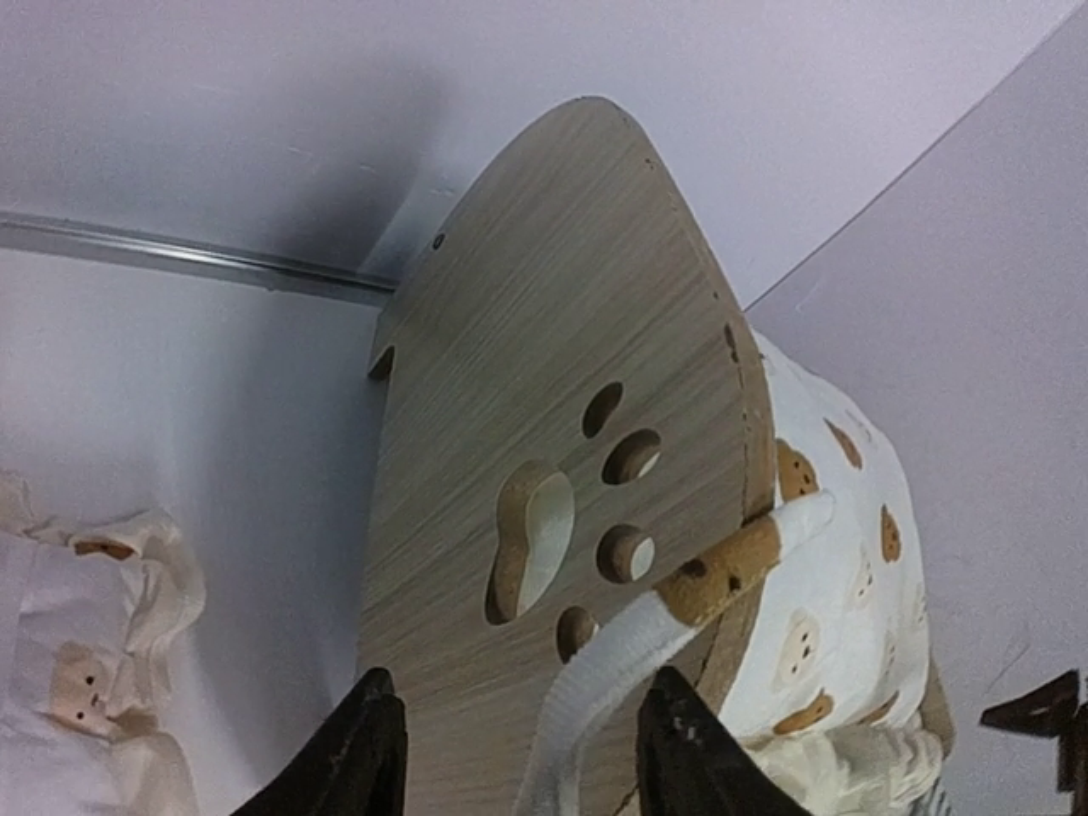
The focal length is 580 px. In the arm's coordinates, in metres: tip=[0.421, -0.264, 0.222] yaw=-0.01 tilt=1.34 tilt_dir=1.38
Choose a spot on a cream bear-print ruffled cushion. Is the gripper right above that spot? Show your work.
Cream bear-print ruffled cushion: at (96, 602)
Going straight down, the gripper lands at: (524, 698)
Gap right in the picture ≈ -0.088 m
Gap up in the picture ≈ 0.042 m
Picture right, in the arm's axes = (cos(yaw), sin(yaw)) = (cos(-0.01), sin(-0.01)) = (1.000, -0.010)
Picture up, in the arm's axes = (-sin(yaw), cos(yaw)) = (0.010, 1.000)
Move = gap right * picture right + gap up * picture up = -0.088 * (1.000, -0.010) + 0.042 * (0.010, 1.000) = (-0.088, 0.043) m
Target = tip + move = (0.421, -0.264) + (-0.088, 0.043) = (0.333, -0.221) m
Length of the move = sqrt((-0.088)^2 + 0.043^2) = 0.098 m
Lined up (within 0.02 m)? 0.098 >= 0.02, so no
